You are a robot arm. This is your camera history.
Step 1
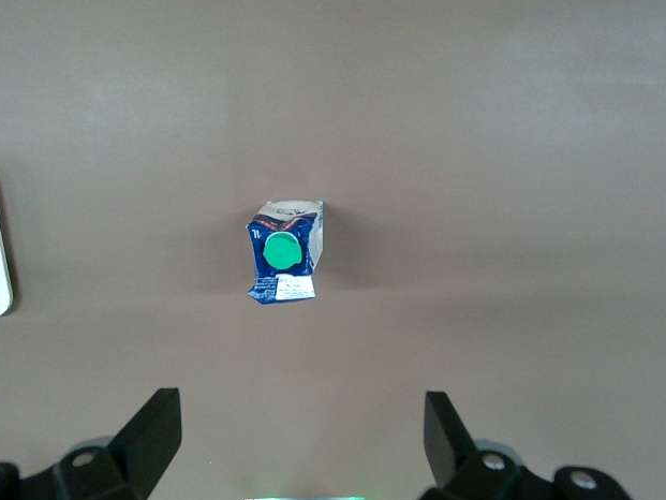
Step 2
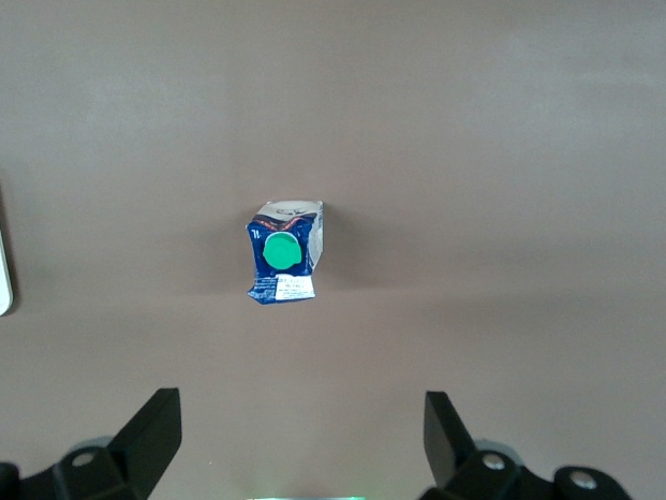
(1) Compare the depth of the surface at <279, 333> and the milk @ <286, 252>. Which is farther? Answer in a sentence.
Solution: The surface at <279, 333> is further.
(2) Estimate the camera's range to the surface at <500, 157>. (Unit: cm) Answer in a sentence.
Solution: Its depth is about 54.5cm.
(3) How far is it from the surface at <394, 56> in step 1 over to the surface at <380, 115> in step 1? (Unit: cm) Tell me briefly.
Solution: ~7.1cm
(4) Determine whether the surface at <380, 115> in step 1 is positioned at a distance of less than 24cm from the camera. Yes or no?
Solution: no
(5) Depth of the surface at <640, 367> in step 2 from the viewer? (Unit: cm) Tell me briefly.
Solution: 61.1cm from the camera.
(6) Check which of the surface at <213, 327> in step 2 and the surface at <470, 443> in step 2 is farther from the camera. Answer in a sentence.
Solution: The surface at <213, 327> in step 2 is farther.
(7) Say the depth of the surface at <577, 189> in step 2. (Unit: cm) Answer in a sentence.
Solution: It's 55.4cm away.
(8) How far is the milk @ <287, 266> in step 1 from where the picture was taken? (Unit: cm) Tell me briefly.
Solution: About 37.5cm from the camera.
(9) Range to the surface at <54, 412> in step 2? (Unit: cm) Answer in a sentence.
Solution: Its depth is about 62.6cm.
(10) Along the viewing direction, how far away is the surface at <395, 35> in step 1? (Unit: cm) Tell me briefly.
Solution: 51.2cm from the camera.
